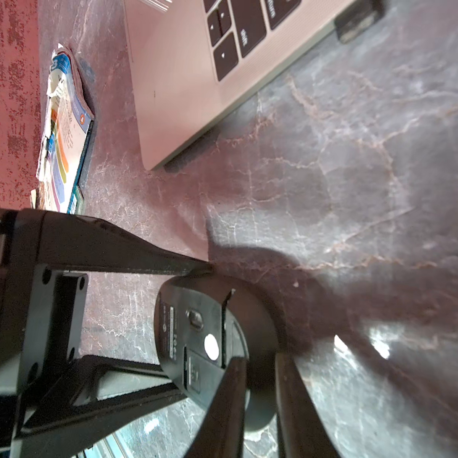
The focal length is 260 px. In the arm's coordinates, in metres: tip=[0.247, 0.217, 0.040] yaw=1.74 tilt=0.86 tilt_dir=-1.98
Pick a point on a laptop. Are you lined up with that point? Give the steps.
Laptop: pixel (207, 50)
Going straight down, the gripper lands at: (267, 365)
Offset right in the picture ≈ -0.056 m
Offset up in the picture ≈ 0.137 m
Picture right, in the arm's axes = (cos(yaw), sin(yaw)) = (cos(1.74), sin(1.74)) = (-0.168, 0.986)
Picture up, in the arm's axes = (-sin(yaw), cos(yaw)) = (-0.986, -0.168)
Move = offset right × picture right + offset up × picture up = -0.056 × (-0.168, 0.986) + 0.137 × (-0.986, -0.168) = (-0.126, -0.078) m
Goal = tip + move = (0.247, 0.217) + (-0.126, -0.078) = (0.121, 0.139) m
Length of the move = √((-0.126)² + (-0.078)²) = 0.148 m
Lined up (within 0.02 m)? 0.148 ≥ 0.02, so no
